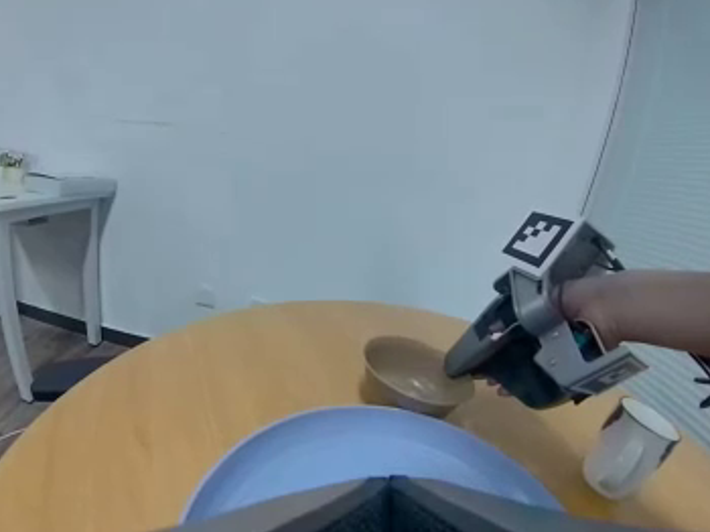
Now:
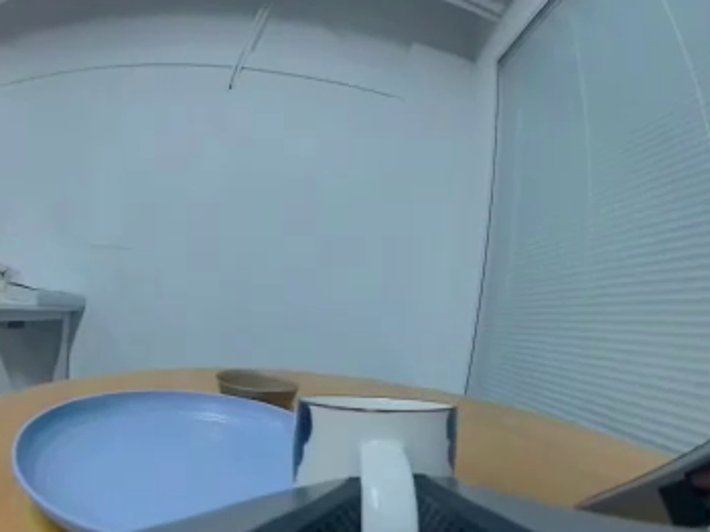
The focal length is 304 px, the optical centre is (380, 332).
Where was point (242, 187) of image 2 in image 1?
[309, 56]
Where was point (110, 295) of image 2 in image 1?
[145, 178]
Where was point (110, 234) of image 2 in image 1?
[144, 108]
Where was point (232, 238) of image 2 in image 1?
[293, 118]
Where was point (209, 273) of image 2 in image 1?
[264, 157]
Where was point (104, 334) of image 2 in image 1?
[139, 223]
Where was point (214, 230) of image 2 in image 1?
[271, 106]
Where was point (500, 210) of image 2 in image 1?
[617, 144]
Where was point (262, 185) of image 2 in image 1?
[335, 56]
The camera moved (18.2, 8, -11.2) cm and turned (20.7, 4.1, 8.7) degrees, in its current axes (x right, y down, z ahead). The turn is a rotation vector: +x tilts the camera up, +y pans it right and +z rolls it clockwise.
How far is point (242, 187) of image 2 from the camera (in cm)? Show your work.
Match in image 1: (309, 56)
Lens distortion: too large to triangulate
Depth ≈ 127.2 cm
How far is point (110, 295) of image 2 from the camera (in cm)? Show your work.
Match in image 1: (145, 178)
Lens distortion: too large to triangulate
Depth ≈ 113.8 cm
